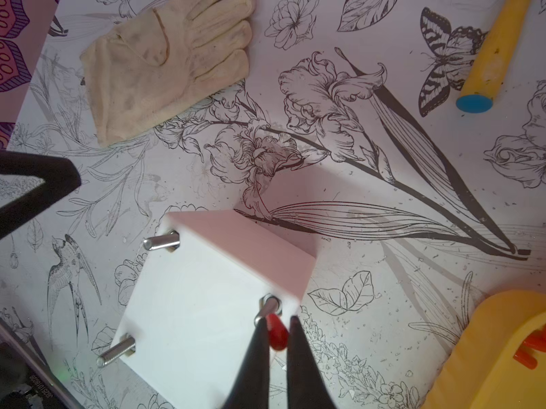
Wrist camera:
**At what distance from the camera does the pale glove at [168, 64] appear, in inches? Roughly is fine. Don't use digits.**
eleven inches

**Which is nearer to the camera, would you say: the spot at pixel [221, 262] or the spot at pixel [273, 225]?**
the spot at pixel [221, 262]

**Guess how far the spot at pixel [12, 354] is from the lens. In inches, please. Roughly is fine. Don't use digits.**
fourteen inches

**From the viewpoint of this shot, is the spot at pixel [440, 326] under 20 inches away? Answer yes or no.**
yes

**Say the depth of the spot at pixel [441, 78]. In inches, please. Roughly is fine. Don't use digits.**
eight inches

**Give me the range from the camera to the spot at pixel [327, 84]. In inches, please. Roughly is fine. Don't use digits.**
nine inches

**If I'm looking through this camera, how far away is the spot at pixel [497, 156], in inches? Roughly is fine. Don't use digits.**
eight inches

